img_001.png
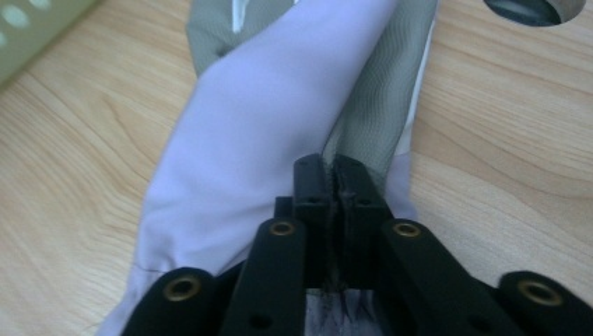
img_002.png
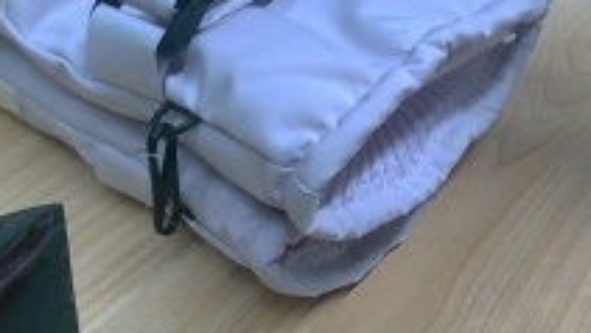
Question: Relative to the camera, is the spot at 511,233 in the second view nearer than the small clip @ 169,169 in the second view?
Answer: no

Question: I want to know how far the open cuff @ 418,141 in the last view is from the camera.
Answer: 16.5 centimetres

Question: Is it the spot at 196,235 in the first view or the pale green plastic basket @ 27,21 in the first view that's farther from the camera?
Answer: the pale green plastic basket @ 27,21 in the first view

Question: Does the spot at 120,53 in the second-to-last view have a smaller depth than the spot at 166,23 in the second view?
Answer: no

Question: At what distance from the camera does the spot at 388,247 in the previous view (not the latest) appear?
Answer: 6.6 centimetres

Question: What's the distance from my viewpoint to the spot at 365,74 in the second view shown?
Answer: 13.9 centimetres

